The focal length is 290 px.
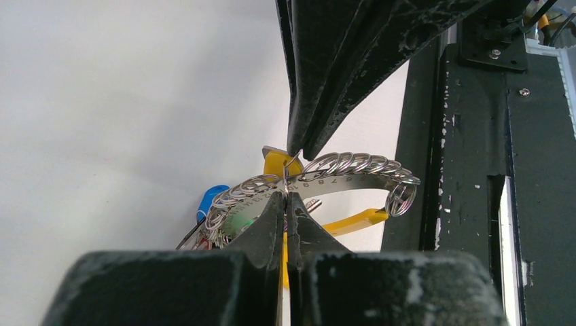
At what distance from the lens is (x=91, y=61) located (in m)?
0.337

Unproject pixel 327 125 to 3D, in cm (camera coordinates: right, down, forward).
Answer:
(1.5, -1.6, 11.8)

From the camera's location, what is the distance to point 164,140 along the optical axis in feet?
0.919

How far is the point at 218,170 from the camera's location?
0.865 ft

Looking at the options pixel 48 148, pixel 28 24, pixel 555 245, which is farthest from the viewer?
pixel 28 24

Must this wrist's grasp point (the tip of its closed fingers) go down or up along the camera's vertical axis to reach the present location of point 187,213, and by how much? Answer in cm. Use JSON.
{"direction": "down", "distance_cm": 2.3}

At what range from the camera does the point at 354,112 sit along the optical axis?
0.976 feet

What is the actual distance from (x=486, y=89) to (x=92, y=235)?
1.304ft

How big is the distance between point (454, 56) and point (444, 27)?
0.999 ft

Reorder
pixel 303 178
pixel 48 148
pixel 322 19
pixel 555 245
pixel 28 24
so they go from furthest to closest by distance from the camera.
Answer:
pixel 28 24 → pixel 48 148 → pixel 555 245 → pixel 303 178 → pixel 322 19

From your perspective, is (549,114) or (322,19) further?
(549,114)

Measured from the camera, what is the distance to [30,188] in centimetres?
25.6

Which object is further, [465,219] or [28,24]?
[28,24]

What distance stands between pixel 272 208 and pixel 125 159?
0.211 metres

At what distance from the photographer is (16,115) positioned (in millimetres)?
297

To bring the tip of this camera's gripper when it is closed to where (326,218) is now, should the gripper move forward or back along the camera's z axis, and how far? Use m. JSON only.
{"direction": "forward", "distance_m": 0.091}

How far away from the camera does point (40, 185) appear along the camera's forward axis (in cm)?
25.8

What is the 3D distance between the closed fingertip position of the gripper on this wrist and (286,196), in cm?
1.1

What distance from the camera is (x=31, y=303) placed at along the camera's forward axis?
0.691 feet

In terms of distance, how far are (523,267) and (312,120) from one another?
21.4 centimetres

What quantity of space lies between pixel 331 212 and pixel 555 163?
20.8cm

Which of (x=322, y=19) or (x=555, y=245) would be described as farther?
(x=555, y=245)

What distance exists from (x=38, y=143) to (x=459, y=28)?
1.552ft

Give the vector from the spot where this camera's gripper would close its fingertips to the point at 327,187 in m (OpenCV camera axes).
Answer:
(0.021, -0.006, 0.002)

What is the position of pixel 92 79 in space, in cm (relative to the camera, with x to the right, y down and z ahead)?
(-21.9, -9.5, 32.2)

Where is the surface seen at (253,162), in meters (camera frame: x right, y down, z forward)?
(-0.034, -0.003, 0.267)

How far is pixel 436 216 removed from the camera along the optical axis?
241 millimetres
